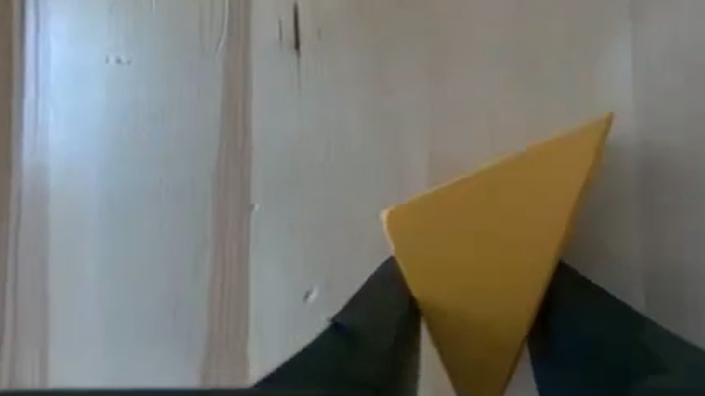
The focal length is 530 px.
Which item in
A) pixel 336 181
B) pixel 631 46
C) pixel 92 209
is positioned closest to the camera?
pixel 631 46

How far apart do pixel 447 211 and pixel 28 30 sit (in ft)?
0.46

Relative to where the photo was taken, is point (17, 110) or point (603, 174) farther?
point (17, 110)

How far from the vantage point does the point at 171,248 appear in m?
0.14

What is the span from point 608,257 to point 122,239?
11.9 centimetres

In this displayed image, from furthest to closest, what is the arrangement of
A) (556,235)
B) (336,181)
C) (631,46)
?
(336,181) → (631,46) → (556,235)

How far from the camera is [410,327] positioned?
0.263 ft

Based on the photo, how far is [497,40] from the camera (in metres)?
0.11

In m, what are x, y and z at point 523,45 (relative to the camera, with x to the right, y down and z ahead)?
(0.037, -0.033, 0.111)

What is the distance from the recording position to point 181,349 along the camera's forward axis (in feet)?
0.45

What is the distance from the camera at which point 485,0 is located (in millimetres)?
115

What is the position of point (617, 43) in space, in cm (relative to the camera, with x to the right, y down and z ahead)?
(5.5, -3.2, 10.4)

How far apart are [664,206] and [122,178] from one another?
131 mm

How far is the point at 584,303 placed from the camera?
78mm

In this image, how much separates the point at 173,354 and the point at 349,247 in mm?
53

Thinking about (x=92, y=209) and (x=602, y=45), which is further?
(x=92, y=209)

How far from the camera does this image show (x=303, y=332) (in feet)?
0.41

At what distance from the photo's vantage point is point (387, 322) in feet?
0.24

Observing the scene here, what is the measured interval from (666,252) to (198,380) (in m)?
0.11

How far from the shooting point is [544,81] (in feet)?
0.36

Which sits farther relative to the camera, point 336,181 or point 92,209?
point 92,209

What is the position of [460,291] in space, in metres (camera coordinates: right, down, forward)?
(0.017, 0.015, 0.082)
